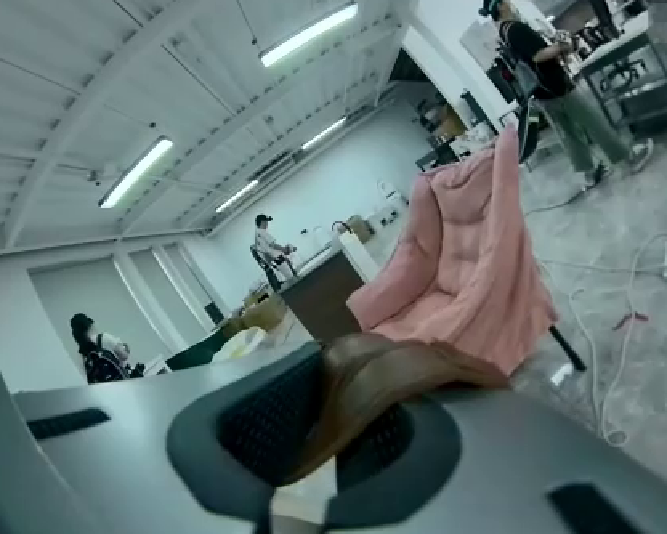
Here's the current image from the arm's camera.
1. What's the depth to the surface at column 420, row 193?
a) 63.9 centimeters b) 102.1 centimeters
b
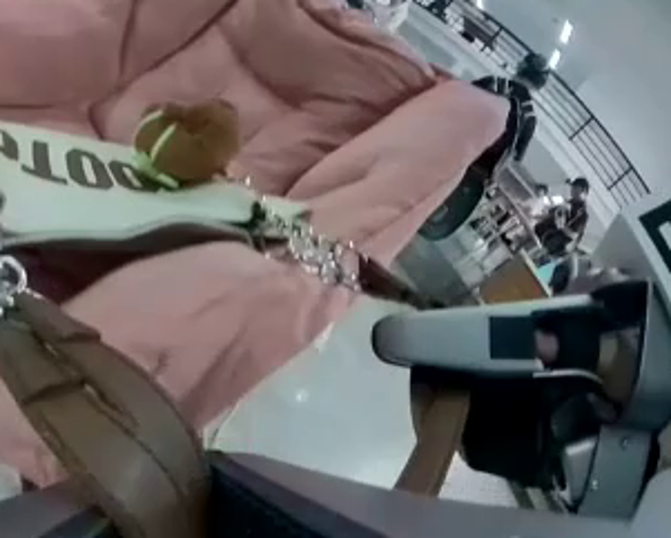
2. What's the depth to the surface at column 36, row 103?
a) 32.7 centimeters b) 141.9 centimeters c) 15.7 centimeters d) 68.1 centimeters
a
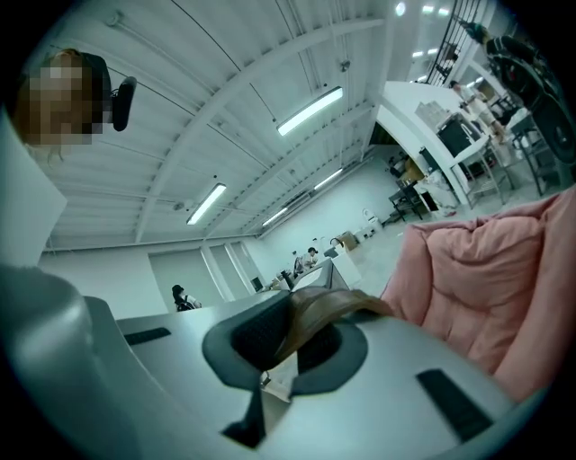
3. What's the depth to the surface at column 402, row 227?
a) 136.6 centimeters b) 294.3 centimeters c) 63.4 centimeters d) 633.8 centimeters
b
